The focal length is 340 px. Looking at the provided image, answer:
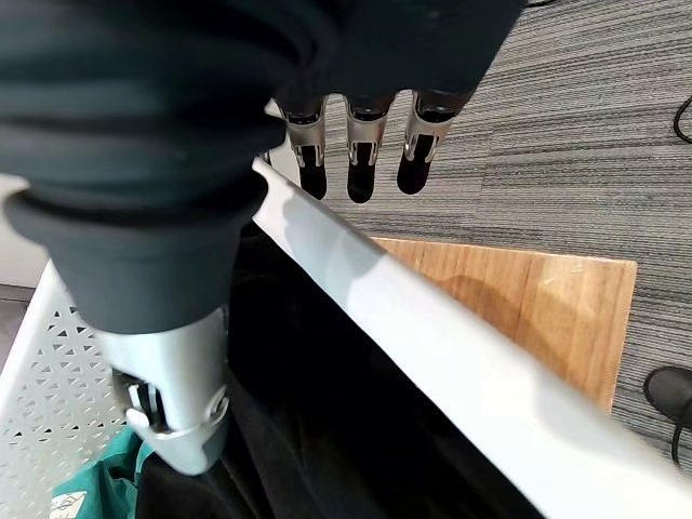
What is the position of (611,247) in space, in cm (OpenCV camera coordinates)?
(38.9, -3.9, 47.0)

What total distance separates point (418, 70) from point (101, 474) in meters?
0.27

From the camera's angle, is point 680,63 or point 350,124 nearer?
point 350,124

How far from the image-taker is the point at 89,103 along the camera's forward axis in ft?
0.12

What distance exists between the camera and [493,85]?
0.60 metres

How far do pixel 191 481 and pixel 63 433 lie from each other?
0.339 feet

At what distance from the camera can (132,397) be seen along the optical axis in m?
0.06

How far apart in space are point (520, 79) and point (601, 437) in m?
0.68

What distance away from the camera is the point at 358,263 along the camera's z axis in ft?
0.29

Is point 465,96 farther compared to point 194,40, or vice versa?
point 465,96

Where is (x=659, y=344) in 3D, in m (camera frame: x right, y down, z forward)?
(0.418, 0.088, 0.428)

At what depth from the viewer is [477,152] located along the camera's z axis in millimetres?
596

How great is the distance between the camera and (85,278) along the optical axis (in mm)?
46

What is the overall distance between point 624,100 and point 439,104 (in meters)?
0.57

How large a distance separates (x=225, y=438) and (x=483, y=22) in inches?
4.02

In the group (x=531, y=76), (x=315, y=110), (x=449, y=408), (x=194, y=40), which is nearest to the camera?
(x=194, y=40)

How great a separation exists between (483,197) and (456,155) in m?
0.10

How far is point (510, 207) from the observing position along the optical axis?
0.55 m

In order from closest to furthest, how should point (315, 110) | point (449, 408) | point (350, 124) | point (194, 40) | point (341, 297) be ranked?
point (194, 40) → point (449, 408) → point (341, 297) → point (315, 110) → point (350, 124)

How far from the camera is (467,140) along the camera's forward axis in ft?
2.00

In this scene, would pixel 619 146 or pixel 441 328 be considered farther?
pixel 619 146

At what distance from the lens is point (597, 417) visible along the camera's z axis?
0.188 ft

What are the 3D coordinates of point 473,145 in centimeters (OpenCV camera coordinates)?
(25.4, -22.9, 60.3)
